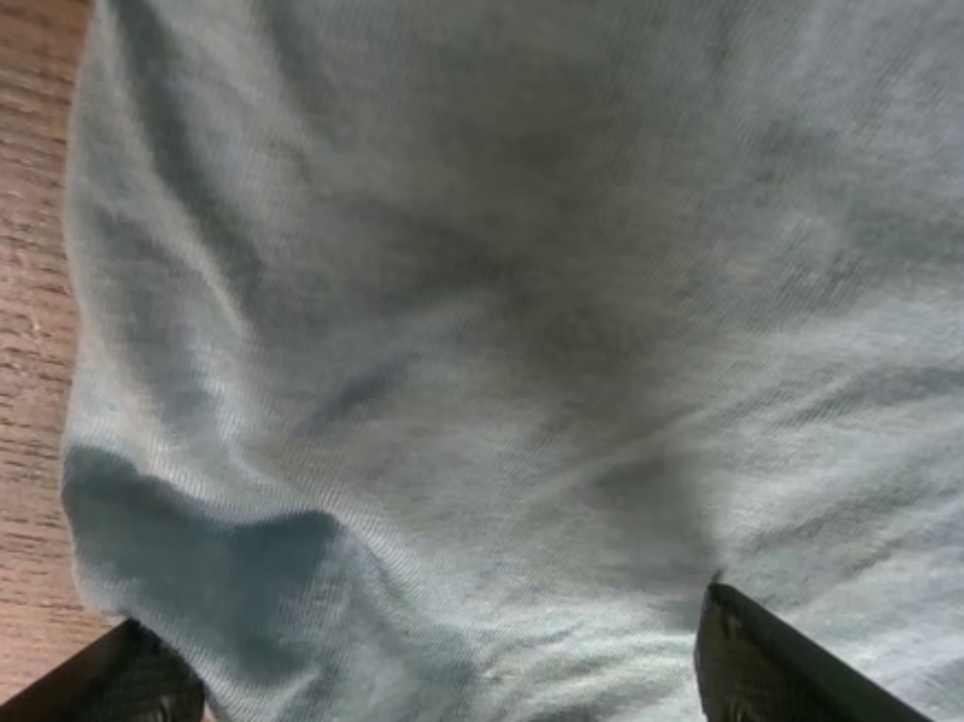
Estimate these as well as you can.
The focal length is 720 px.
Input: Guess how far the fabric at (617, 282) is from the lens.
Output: Approx. 7.0 centimeters
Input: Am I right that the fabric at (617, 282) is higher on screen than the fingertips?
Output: Yes
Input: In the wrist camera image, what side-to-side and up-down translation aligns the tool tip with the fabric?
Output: Right 1.7 centimeters, then up 4.9 centimeters
